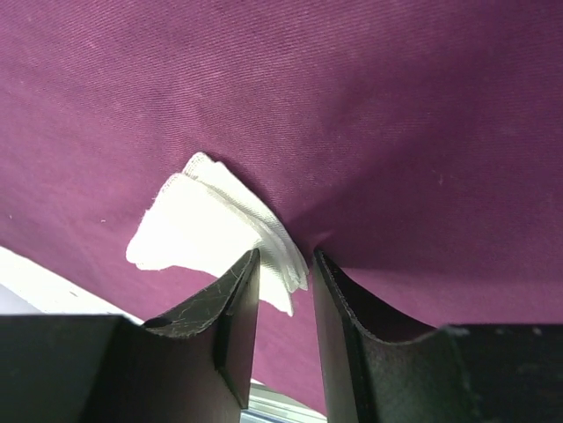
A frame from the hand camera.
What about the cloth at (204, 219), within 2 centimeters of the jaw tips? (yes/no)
no
